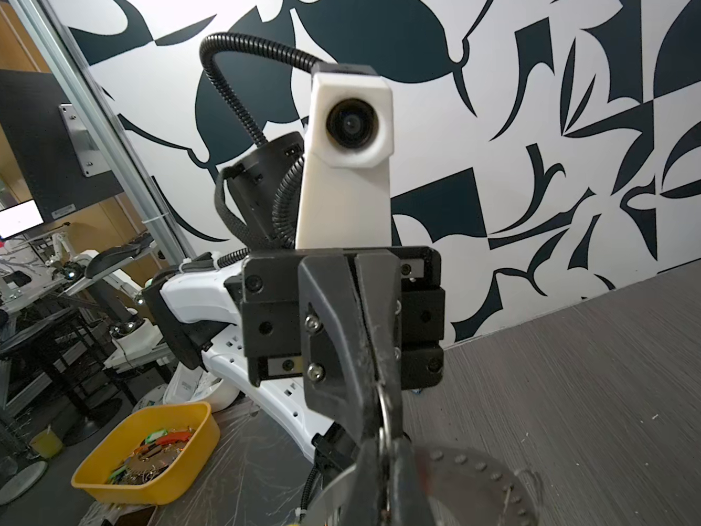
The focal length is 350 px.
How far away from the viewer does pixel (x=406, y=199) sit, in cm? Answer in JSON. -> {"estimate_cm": 64.3}
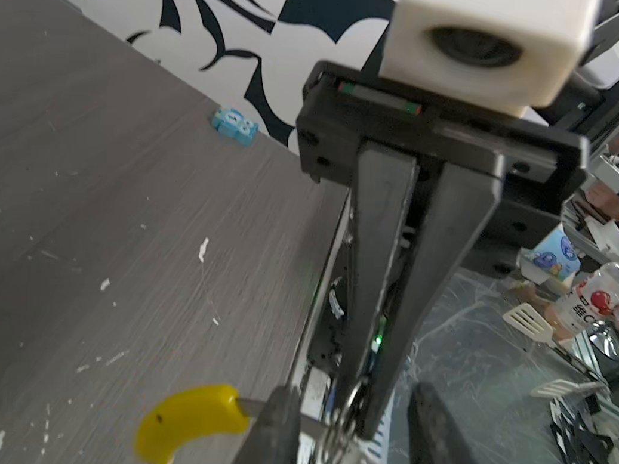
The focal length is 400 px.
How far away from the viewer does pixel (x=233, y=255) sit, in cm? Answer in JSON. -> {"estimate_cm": 52.8}
